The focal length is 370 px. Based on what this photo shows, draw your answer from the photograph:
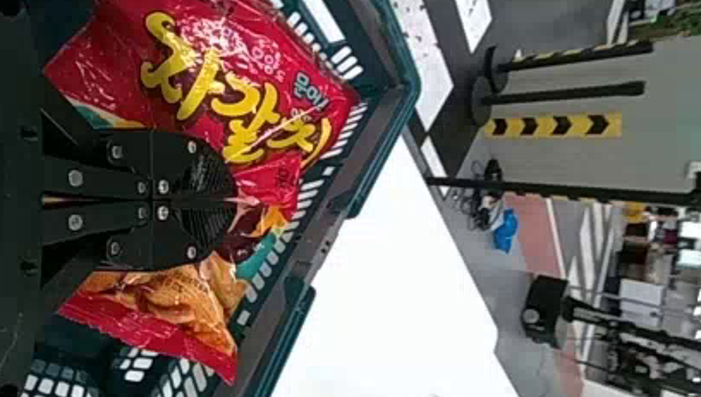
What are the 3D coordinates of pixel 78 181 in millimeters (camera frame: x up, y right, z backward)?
(6, -95, -129)

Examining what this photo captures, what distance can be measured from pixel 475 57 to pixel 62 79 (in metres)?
2.52

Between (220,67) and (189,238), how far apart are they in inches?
3.95

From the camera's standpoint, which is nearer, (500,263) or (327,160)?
(327,160)

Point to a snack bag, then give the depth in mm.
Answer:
(239, 90), 228 mm

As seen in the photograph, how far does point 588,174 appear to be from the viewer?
236.8cm

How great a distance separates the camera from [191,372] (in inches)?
10.07

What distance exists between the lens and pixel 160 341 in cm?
20.6

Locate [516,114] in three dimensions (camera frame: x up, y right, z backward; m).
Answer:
(0.569, 1.118, -2.494)

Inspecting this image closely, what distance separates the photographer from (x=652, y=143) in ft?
6.77

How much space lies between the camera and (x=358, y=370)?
1.734 ft

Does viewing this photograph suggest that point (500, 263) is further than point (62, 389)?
Yes

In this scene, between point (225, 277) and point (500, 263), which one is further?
point (500, 263)

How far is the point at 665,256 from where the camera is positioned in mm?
8619

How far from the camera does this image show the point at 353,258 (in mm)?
502

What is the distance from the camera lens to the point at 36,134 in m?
0.11

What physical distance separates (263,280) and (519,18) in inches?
126.58

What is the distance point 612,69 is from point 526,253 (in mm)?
2042
